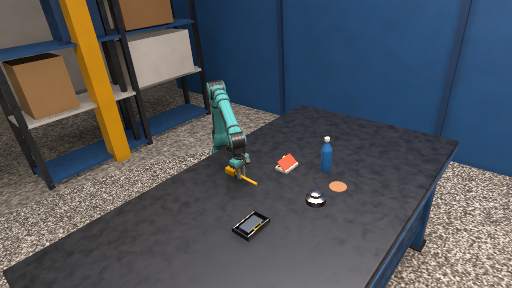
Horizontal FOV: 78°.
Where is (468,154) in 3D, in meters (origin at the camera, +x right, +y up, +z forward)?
(2.128, -0.105, 3.159)

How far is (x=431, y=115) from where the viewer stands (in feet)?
10.647

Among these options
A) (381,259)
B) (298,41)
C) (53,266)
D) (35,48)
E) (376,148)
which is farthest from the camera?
(298,41)

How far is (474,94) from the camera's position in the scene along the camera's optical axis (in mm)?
2920

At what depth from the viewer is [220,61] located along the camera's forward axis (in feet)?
16.589

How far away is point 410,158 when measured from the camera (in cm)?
184.5

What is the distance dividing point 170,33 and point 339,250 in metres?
3.539

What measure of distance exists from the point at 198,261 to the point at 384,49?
2945 millimetres

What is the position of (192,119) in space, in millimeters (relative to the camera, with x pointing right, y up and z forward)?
(-958, 370, 4762)

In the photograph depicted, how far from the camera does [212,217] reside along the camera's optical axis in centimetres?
151.2

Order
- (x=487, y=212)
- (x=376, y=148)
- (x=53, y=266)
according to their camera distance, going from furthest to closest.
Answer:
(x=487, y=212), (x=376, y=148), (x=53, y=266)

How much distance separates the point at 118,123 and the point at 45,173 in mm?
884

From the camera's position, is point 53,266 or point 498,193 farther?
point 498,193

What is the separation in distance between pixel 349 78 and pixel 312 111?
1.389m

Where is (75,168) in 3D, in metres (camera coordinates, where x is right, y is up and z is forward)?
(-2.031, -0.276, 3.550)

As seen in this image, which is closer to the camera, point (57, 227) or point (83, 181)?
point (57, 227)

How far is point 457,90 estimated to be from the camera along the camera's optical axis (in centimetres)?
299.9

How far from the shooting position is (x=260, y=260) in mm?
1265

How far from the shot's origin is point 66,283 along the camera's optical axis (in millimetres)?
1232

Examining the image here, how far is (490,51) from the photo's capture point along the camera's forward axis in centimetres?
271.5

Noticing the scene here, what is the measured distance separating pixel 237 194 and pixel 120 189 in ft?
6.827

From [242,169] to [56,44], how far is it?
2.636m

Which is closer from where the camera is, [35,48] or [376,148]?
[376,148]
